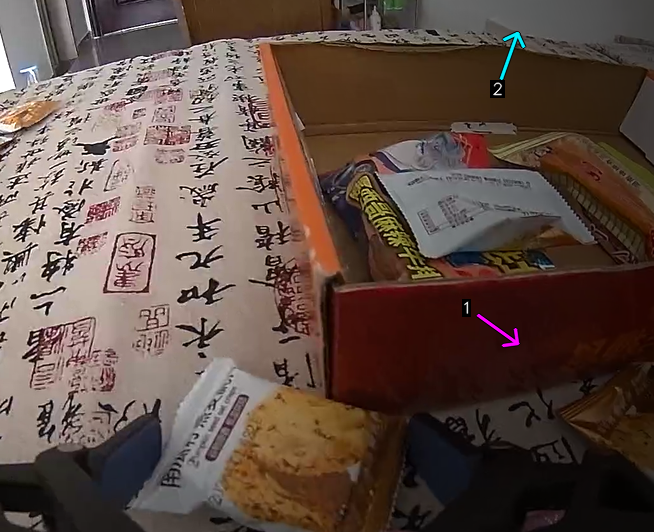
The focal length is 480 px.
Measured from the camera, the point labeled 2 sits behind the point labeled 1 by 1147 mm.
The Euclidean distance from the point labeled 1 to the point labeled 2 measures 1477 mm.
